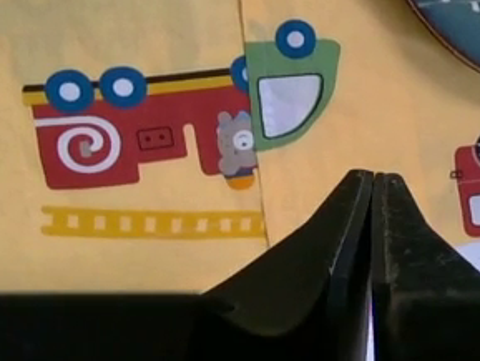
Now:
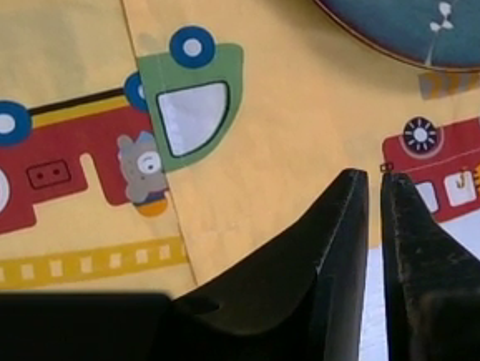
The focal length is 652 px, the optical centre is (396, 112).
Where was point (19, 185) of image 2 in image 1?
[128, 144]
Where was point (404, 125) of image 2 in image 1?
[477, 137]
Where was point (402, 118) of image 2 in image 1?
[477, 130]
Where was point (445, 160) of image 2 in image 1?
out of view
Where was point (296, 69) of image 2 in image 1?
[385, 71]
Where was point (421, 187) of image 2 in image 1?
out of view
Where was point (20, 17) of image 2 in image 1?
out of view
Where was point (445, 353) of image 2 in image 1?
on the gripper
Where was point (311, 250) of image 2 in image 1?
on the gripper
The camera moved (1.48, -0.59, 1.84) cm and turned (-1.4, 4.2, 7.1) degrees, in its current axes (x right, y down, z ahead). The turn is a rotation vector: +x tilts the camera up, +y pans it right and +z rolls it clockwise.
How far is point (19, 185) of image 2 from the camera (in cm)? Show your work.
In image 1: (128, 144)
Lens distortion: too large to triangulate
Depth by eye ≈ 25.4 cm
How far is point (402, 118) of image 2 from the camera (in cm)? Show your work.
In image 1: (477, 130)
Lens distortion: small
With the camera's turn undone = (477, 130) rotated by (1.4, -4.2, -7.1) degrees = (430, 107)
Parallax in x = 430 − 402 = 28 px
Pixels from centre = 430 − 396 = 34 px
Depth = (focal length × move right − pixels from centre × move ahead) / parallax = (652 × 1.48 − 34 × 1.84) / 28 = (964.96 − 62.56) / 28 = 902.4 / 28 = 32.2 cm
